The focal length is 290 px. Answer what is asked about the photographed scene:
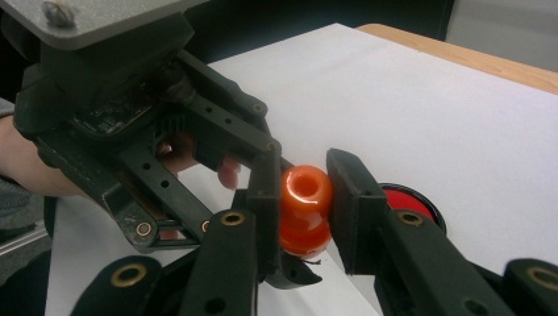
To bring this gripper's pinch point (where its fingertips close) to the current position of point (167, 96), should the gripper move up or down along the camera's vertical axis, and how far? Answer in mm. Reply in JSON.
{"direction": "up", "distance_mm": 32}

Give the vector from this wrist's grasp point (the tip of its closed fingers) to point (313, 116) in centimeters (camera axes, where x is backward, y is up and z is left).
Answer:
(-21.7, 5.4, -3.2)

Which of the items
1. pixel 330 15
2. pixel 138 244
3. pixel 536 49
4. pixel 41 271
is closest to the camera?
pixel 138 244

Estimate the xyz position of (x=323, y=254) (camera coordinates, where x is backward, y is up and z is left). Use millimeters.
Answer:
(-201, -68, -31)

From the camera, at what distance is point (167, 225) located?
109 mm

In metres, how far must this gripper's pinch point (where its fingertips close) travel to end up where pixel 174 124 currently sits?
0.064

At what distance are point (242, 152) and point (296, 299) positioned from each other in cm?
10.5

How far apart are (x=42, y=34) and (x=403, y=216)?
0.303 feet

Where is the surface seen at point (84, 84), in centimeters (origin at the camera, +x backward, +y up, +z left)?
(-8.5, 2.2, 5.8)

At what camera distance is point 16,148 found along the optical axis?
14.4 cm

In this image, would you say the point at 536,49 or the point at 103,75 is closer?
the point at 103,75

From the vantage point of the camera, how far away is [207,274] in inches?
2.02

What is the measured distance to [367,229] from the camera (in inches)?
2.84

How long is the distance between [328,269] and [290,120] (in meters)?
0.182

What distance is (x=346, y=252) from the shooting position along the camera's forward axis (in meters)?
0.075

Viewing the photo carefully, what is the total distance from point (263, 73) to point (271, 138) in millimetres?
318

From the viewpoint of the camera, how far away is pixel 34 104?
0.101m

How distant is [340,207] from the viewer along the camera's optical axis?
3.22 inches

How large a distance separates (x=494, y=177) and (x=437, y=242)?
8.87 inches

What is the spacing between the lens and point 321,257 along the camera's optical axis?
199 mm

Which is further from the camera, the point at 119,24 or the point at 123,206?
the point at 123,206

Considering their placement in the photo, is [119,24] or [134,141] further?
[134,141]

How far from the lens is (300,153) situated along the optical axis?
28.5cm

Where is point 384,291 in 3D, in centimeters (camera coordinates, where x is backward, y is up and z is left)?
(-6.8, -3.2, -2.5)

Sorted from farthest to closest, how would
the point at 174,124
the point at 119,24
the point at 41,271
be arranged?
the point at 41,271, the point at 174,124, the point at 119,24

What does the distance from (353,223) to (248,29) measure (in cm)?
53.2

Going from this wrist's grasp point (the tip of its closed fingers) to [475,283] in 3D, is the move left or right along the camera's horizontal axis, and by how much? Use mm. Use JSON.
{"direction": "right", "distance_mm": 25}
